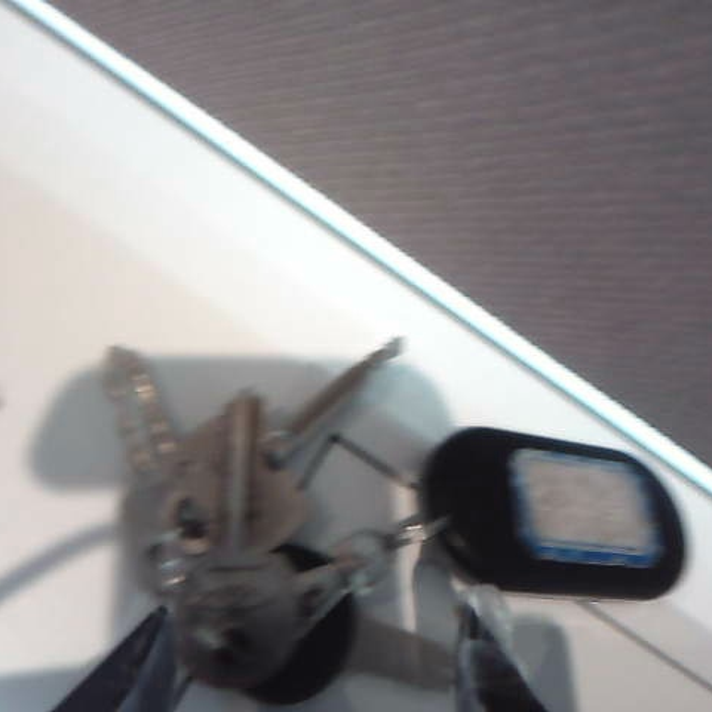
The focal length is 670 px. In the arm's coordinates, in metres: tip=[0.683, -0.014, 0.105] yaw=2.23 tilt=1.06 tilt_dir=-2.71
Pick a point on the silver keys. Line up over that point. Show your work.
Silver keys: pixel (235, 491)
Going straight down, the gripper lands at: (273, 629)
Gap right in the image ≈ -0.008 m
Gap up in the image ≈ 0.025 m
Image right, in the arm's axes = (cos(yaw), sin(yaw)) = (cos(2.23), sin(2.23)) = (-0.612, 0.790)
Image up, in the arm's axes = (-sin(yaw), cos(yaw)) = (-0.790, -0.612)
Move = gap right * image right + gap up * image up = -0.008 * (-0.612, 0.790) + 0.025 * (-0.790, -0.612) = (-0.015, -0.022) m
Target = tip + move = (0.683, -0.014) + (-0.015, -0.022) = (0.668, -0.036) m
Distance to move = sqrt((-0.015)^2 + (-0.022)^2) = 0.027 m
Lined up already (within 0.02 m)? 0.027 >= 0.02, so no
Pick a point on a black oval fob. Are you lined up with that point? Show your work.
Black oval fob: pixel (561, 512)
Going straight down, the gripper lands at: (273, 629)
Gap right in the image ≈ 0.063 m
Gap up in the image ≈ 0.027 m
Image right, in the arm's axes = (cos(yaw), sin(yaw)) = (cos(2.23), sin(2.23)) = (-0.612, 0.790)
Image up, in the arm's axes = (-sin(yaw), cos(yaw)) = (-0.790, -0.612)
Move = gap right * image right + gap up * image up = 0.063 * (-0.612, 0.790) + 0.027 * (-0.790, -0.612) = (-0.060, 0.033) m
Target = tip + move = (0.683, -0.014) + (-0.060, 0.033) = (0.623, 0.019) m
Distance to move = sqrt((-0.060)^2 + 0.033^2) = 0.068 m
Lined up (within 0.02 m)? 0.068 >= 0.02, so no
